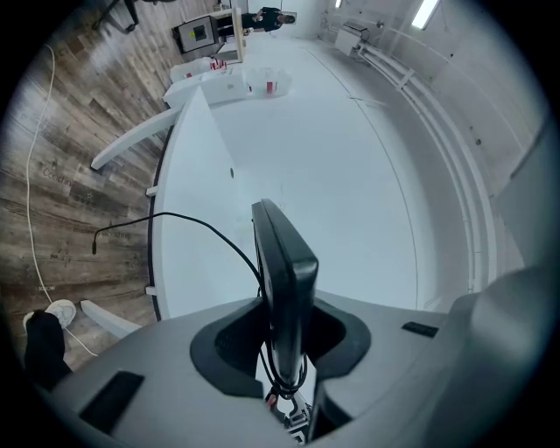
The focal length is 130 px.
Which one is more distant from the lens: the spot at x=182, y=166 or the spot at x=305, y=227? The spot at x=305, y=227 is the more distant one.
The spot at x=178, y=162 and the spot at x=217, y=116: which one is nearer to the camera? The nearer one is the spot at x=178, y=162.
How far away does the spot at x=388, y=283 sit from the point where this was shot? Looks like 84.3 centimetres.
